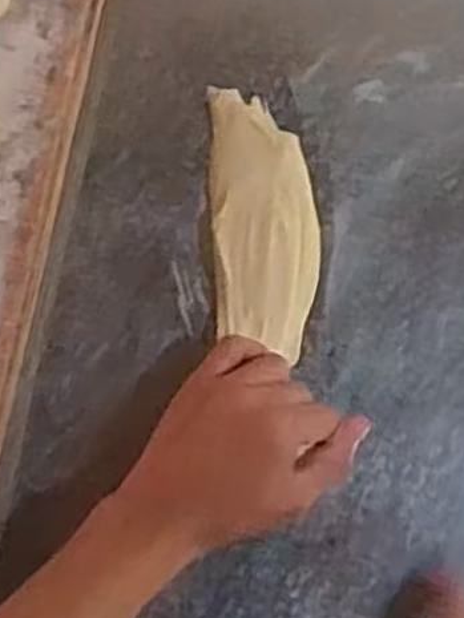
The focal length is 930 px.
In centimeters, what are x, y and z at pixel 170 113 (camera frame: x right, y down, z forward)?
(-4.2, -13.3, 62.3)

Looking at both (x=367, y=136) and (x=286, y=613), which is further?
(x=367, y=136)

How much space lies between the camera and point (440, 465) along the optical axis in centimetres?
55.6

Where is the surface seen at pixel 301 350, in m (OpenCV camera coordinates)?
(0.043, 0.025, 0.576)

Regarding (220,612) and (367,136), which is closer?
(220,612)

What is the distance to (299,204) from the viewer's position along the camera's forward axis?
0.596 meters

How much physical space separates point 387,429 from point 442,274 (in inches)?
4.23

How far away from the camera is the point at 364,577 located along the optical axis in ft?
1.771

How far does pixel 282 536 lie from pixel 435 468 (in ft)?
0.323

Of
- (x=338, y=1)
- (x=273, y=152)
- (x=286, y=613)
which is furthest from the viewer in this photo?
(x=338, y=1)

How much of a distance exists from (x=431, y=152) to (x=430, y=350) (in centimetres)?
13.6

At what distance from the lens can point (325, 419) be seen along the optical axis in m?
0.517

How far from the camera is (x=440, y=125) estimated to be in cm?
61.9

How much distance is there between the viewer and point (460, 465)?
557 mm

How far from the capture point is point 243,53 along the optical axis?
0.641 m

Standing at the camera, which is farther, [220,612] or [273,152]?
[273,152]

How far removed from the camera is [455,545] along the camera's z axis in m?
0.544

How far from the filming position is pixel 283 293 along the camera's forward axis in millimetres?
578

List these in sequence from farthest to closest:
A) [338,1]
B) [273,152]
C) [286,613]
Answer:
[338,1] → [273,152] → [286,613]

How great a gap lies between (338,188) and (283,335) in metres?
0.109

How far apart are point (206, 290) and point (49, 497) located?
0.155 metres

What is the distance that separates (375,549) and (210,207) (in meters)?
0.230

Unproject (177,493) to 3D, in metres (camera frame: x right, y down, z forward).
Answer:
(-0.027, 0.093, 0.483)
